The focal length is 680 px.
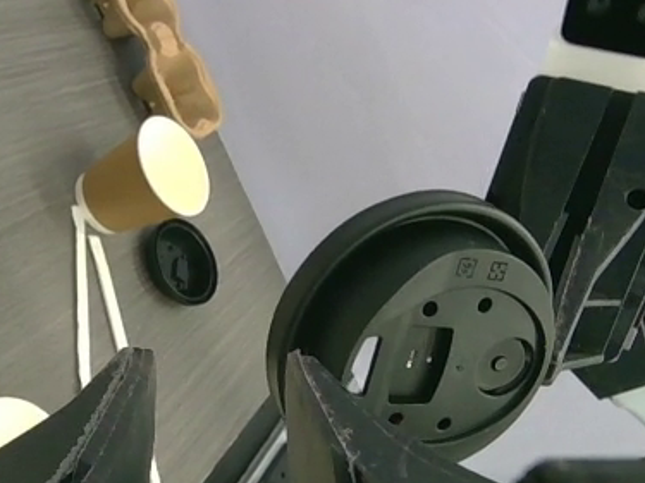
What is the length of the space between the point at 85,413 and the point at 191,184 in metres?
0.49

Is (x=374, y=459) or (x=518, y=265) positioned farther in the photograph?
(x=518, y=265)

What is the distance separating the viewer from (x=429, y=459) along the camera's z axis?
0.09m

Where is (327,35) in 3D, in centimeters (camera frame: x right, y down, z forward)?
(0.4, -23.8, 80.3)

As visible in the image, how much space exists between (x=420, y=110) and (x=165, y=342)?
0.39 metres

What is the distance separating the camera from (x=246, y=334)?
74.8 cm

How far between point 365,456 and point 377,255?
0.303 ft

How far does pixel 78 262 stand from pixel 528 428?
62.1 centimetres

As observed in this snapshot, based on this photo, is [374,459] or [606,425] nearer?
[374,459]

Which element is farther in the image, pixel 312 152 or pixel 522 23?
pixel 312 152

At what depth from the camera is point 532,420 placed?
0.89 m

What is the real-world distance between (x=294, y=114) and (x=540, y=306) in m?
0.68

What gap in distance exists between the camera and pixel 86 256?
1.844 feet

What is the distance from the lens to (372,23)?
0.79 m

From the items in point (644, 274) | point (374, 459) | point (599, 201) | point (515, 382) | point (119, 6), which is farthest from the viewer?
point (119, 6)

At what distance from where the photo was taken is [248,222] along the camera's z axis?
32.67 inches

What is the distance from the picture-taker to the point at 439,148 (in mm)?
802

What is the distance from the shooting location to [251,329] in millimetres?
762

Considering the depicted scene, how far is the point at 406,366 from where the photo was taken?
0.599ft

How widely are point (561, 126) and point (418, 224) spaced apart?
0.12 metres

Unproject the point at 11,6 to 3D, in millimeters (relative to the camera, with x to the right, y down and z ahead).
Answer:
(-275, -210, 578)

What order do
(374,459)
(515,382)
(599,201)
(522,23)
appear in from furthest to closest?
(522,23)
(599,201)
(515,382)
(374,459)

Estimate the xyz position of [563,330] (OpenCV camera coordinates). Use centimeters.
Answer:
(7.4, 2.8, 22.0)
